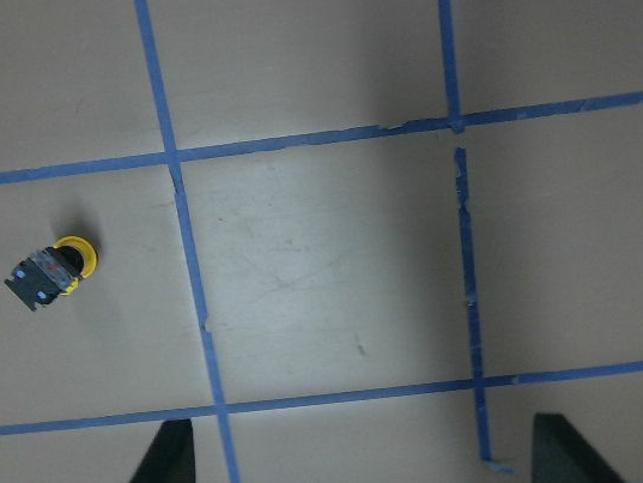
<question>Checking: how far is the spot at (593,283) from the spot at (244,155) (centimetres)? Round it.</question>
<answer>I'd say 32 cm.</answer>
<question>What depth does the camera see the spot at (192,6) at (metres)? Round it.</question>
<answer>That's 0.44 m.</answer>
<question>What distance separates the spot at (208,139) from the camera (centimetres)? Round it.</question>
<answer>The depth is 46 cm.</answer>
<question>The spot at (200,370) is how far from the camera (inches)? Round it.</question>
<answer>I'd estimate 20 in.</answer>
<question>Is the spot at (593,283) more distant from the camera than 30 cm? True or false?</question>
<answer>true</answer>
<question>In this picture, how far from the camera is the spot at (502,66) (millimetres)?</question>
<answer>About 445 mm from the camera.</answer>
